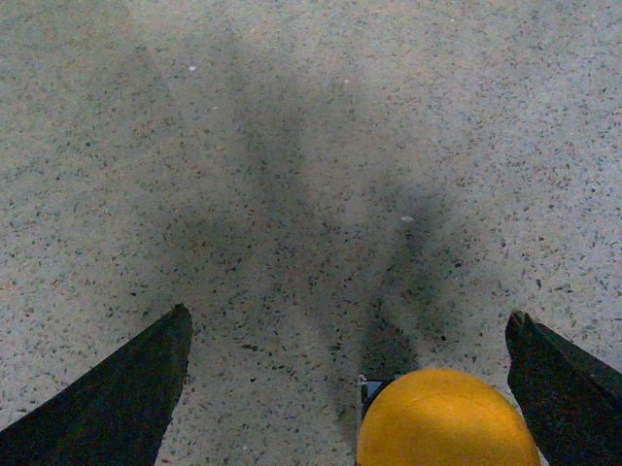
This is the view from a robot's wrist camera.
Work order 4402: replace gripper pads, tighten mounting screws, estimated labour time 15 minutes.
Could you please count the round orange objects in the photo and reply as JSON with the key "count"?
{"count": 1}
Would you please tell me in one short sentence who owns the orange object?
I'm sorry, but the photo can't tell me who owns it.
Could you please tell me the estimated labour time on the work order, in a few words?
15 minutes
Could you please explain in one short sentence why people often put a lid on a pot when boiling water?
A lid keeps heat in, so the water boils sooner.
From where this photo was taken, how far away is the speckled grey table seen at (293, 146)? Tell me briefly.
I'd estimate 199 mm.
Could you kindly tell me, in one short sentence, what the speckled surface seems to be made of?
It seems to be made of stone or a concrete-like material.
